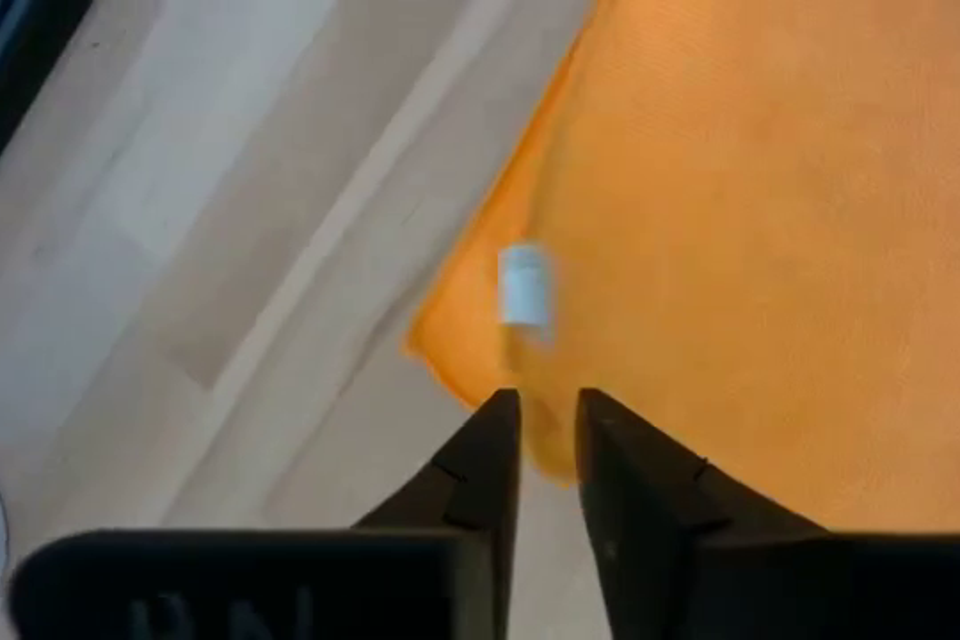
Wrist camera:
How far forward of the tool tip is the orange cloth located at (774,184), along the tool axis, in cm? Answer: 10.2
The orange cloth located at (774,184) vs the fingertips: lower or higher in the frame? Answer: higher
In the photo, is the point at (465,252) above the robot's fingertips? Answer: yes
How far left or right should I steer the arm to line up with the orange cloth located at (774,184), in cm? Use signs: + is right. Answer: 8.6
